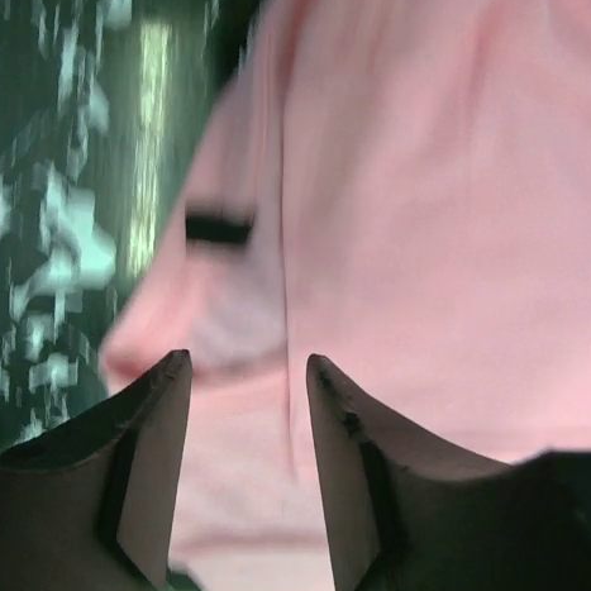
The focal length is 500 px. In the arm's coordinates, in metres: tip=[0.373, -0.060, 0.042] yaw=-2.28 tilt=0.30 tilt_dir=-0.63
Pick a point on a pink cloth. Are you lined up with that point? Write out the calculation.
Pink cloth: pixel (439, 157)
Spot straight below the gripper: (251, 308)
Gap right in the picture ~ 0.053 m
Gap up in the picture ~ 0.056 m
Picture right, in the arm's axes = (cos(yaw), sin(yaw)) = (cos(-2.28), sin(-2.28)) = (-0.651, -0.759)
Picture up, in the arm's axes = (-sin(yaw), cos(yaw)) = (0.759, -0.651)
Move = gap right * picture right + gap up * picture up = 0.053 * (-0.651, -0.759) + 0.056 * (0.759, -0.651) = (0.008, -0.077) m
Target = tip + move = (0.373, -0.060) + (0.008, -0.077) = (0.381, -0.137) m
Length of the move = sqrt(0.008**2 + (-0.077)**2) = 0.077 m
Lined up (within 0.02 m)? 0.077 >= 0.02, so no
